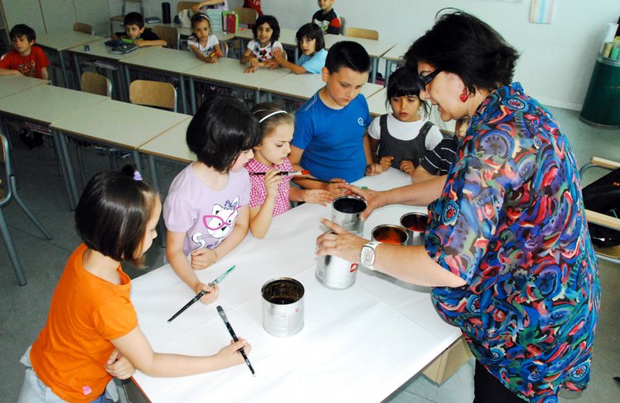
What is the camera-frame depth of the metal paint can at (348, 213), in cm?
153.2
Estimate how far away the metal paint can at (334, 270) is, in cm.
133.3
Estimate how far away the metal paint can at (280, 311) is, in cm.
116.1
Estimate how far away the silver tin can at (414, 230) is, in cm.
148.6
